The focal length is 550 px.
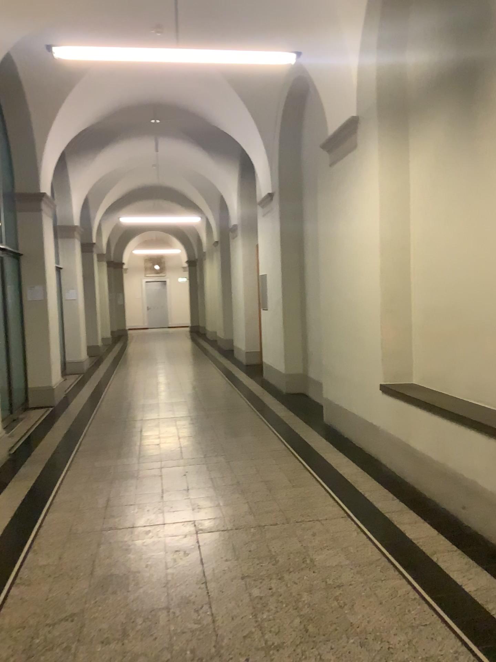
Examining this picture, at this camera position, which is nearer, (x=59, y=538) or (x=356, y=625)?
(x=356, y=625)

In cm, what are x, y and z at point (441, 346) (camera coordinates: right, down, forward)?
(148, 17, 417)

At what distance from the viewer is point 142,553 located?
3.18 meters

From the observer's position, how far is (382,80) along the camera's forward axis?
4.52 meters

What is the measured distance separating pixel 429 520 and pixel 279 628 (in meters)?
1.47

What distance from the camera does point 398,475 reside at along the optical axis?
14.1 feet

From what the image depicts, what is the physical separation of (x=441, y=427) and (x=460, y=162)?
1828 mm

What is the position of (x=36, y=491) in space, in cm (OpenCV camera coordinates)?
(-161, 128, 420)

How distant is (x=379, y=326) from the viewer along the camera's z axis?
188 inches

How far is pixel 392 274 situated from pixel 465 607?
2.78 meters

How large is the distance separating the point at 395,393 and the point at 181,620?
2.50 meters

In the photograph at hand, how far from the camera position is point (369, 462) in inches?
185

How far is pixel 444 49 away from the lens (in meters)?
3.96

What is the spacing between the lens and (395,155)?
4.57 metres

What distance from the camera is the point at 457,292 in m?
3.93

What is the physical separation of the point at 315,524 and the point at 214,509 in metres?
0.72

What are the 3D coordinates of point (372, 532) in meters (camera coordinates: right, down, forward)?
(0.76, 1.27, 3.35)

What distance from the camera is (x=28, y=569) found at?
305 centimetres

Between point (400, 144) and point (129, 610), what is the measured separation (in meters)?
3.89
